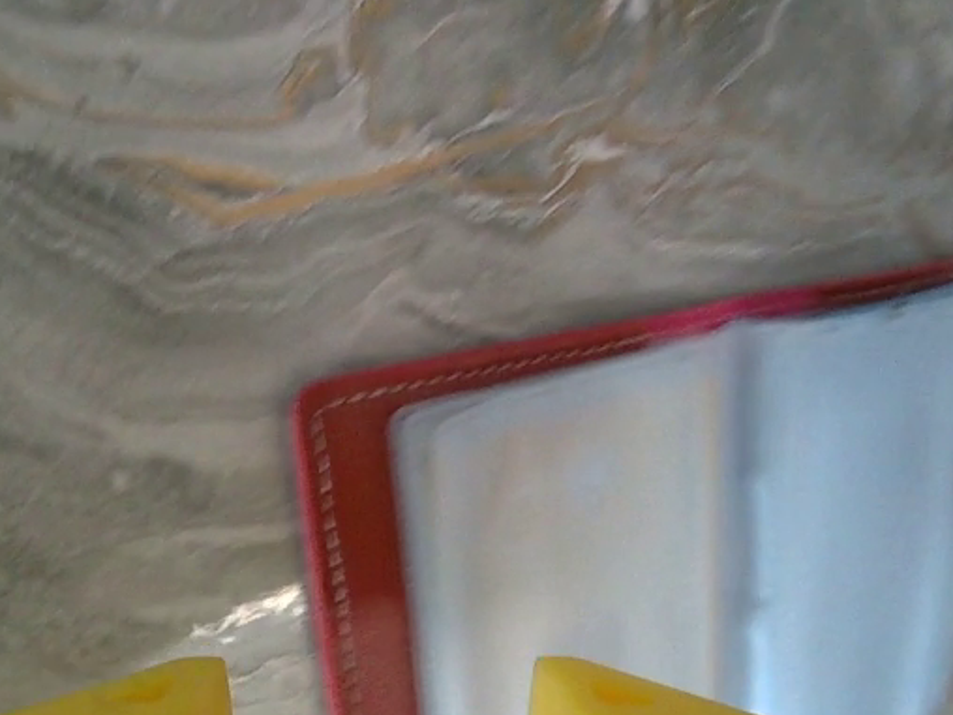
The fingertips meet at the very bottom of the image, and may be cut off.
Q1. how far left-right is the red card holder at x=346, y=411 relative to the hand
Tell me briefly.
A1. Approximately 0.5 cm left.

Q2. wrist cam: the red card holder at x=346, y=411 above or below the jaws' center line, how far
Tell me briefly.
A2. A correction of 2.8 cm up.

Q3. Forward gap along the tool axis between gripper tips and the red card holder at x=346, y=411? Tell me briefly.
A3. 2.6 cm along the approach axis.

